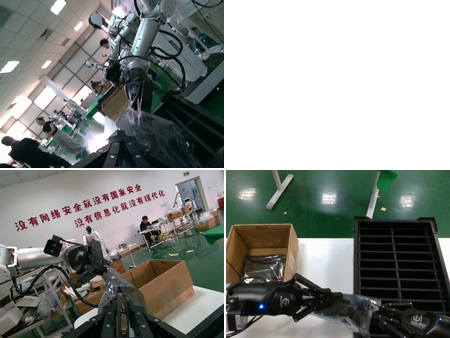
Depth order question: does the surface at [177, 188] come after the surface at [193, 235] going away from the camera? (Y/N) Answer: Y
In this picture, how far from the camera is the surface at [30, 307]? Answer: It's 1.94 m away.
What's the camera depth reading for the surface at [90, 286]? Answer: Depth: 2.03 m.
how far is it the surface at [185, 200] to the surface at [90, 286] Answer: About 4.76 m.
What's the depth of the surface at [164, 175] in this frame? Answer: The camera is 5.33 m from the surface at [164, 175].
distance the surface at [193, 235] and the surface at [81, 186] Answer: 3.98 m
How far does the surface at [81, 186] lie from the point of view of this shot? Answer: I'd estimate 4.64 m.
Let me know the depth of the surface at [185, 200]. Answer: It's roughly 4.88 m from the lens.
